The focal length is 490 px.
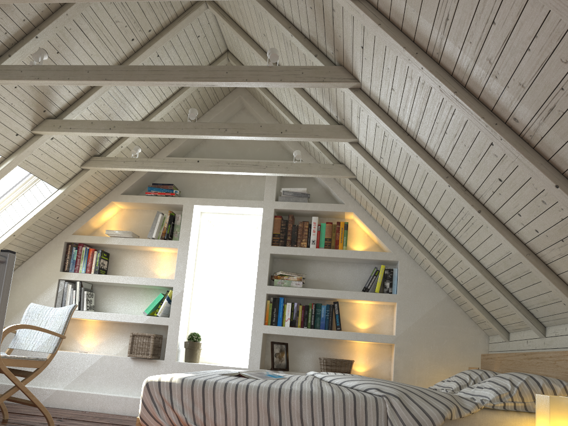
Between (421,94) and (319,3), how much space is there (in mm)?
602

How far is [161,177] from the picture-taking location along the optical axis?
4.55m

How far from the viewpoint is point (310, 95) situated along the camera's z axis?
313 cm

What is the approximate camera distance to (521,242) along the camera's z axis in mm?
2133

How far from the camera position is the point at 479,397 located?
7.07ft

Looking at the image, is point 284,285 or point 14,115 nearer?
point 14,115

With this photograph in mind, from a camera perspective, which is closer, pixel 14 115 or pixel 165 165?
pixel 14 115

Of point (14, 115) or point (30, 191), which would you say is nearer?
point (14, 115)

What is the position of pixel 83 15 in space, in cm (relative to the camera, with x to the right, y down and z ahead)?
(-114, -111, 295)

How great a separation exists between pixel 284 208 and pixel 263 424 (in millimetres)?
2400

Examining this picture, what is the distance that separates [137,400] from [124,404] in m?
0.12

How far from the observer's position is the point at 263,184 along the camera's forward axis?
174 inches

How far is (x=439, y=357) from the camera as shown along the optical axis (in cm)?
360

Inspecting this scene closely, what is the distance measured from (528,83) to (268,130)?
5.88 ft

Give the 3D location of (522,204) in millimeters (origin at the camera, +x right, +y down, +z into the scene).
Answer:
(929, -33, 1924)

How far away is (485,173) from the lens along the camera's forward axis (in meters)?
2.00

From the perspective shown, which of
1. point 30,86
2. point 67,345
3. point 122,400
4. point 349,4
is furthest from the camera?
point 67,345

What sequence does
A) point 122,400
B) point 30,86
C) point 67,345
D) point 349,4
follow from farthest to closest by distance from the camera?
1. point 67,345
2. point 122,400
3. point 30,86
4. point 349,4

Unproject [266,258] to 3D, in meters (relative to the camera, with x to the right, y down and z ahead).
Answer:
(-0.14, 0.37, 4.00)

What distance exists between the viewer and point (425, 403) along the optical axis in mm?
1798

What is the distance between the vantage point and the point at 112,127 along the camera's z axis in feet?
10.5

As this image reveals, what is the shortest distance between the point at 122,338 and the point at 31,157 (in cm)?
166

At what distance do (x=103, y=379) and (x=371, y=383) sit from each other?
8.74ft
